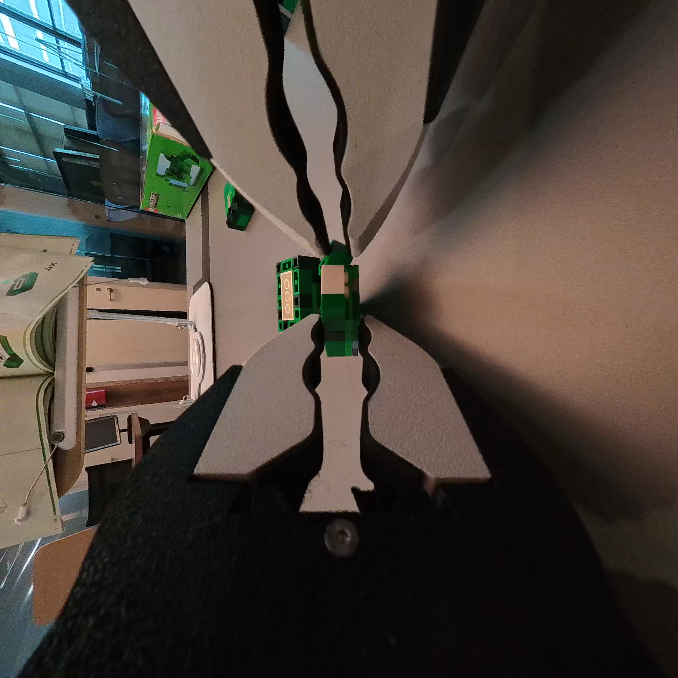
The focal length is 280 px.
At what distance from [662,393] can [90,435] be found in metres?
3.060

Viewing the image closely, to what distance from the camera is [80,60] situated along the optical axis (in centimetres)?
384.7

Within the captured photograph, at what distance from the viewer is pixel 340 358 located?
0.577 ft

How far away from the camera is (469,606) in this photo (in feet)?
0.138

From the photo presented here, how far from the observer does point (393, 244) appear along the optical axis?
5.52 inches

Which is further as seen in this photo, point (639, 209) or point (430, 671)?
point (639, 209)

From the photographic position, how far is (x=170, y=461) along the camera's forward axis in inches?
2.58

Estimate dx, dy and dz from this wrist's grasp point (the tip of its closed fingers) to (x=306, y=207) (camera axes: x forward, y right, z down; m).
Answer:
(-0.039, -0.012, -0.039)

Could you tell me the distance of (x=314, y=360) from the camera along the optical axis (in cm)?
10.0

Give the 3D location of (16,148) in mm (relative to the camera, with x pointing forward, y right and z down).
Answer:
(3995, -4526, -2681)

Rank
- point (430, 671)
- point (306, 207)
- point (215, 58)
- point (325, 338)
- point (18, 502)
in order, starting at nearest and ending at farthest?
point (430, 671)
point (215, 58)
point (306, 207)
point (325, 338)
point (18, 502)

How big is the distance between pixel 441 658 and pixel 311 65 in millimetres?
285

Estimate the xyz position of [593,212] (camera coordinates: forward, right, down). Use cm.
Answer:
(8.1, 7.2, -3.6)

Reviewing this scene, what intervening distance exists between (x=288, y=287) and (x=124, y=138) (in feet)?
13.270

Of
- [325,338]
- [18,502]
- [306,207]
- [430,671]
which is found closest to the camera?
[430,671]

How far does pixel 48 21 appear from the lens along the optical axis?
3.516 metres

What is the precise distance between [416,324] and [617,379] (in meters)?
0.068

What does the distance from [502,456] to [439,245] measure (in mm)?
85

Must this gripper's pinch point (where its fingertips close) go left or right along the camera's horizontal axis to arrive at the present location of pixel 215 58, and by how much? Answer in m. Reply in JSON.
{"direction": "left", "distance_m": 0.030}

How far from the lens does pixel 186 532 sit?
53 millimetres

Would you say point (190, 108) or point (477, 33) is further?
point (477, 33)

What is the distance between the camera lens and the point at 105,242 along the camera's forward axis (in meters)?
3.303

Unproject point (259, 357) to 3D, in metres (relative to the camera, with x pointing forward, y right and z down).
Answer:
(0.098, -0.028, 0.007)

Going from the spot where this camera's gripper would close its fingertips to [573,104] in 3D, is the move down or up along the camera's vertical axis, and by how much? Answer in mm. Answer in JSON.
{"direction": "up", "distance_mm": 60}

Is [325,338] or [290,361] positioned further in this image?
[325,338]

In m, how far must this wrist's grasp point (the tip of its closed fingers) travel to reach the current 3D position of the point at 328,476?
0.109

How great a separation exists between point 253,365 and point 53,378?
1.321 feet
